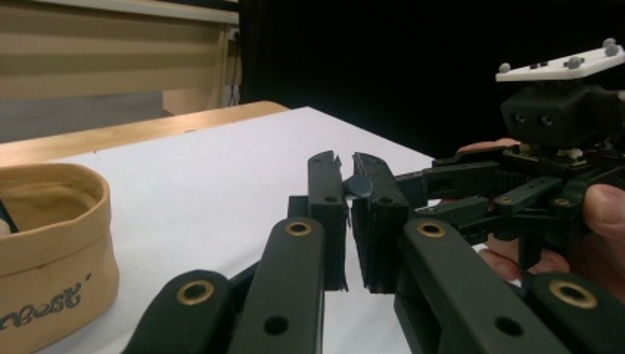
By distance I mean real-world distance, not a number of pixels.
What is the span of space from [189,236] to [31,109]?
2.217 metres

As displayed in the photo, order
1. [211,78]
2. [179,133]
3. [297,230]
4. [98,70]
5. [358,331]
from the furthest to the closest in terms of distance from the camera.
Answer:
[211,78] → [98,70] → [179,133] → [358,331] → [297,230]

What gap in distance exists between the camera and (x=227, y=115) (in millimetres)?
564

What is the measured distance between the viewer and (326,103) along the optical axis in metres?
1.349

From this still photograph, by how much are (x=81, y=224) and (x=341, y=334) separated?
0.165 meters

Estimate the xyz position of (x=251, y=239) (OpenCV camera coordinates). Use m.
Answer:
(-0.052, 0.054, 0.276)

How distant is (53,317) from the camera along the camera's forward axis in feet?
0.521

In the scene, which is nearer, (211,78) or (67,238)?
(67,238)

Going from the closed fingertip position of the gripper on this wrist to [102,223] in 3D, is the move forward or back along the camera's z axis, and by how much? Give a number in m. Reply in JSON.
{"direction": "forward", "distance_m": 0.052}

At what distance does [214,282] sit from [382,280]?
4.6 centimetres

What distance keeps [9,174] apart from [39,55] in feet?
4.584

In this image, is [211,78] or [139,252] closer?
[139,252]

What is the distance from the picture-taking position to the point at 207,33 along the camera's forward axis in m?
1.647

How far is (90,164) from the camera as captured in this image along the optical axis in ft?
1.059

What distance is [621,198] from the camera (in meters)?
0.147

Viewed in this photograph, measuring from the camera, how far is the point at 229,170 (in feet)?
1.212

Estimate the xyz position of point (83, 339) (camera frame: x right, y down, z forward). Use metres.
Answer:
(-0.127, 0.090, 0.176)

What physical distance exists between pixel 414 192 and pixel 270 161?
240mm

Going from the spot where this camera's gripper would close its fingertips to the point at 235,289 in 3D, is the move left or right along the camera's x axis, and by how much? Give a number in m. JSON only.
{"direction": "left", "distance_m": 0.026}

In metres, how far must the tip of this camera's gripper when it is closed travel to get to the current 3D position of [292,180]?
0.265

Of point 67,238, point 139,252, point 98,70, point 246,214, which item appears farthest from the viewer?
point 98,70

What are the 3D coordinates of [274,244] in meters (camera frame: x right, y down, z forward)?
(-0.008, 0.015, 0.070)

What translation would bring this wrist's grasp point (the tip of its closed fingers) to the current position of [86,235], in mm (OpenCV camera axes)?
(-121, 21, 43)

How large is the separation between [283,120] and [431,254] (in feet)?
1.633

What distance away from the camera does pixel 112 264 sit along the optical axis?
0.185 metres

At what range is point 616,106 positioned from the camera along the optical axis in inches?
5.96

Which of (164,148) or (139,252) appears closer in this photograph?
(139,252)
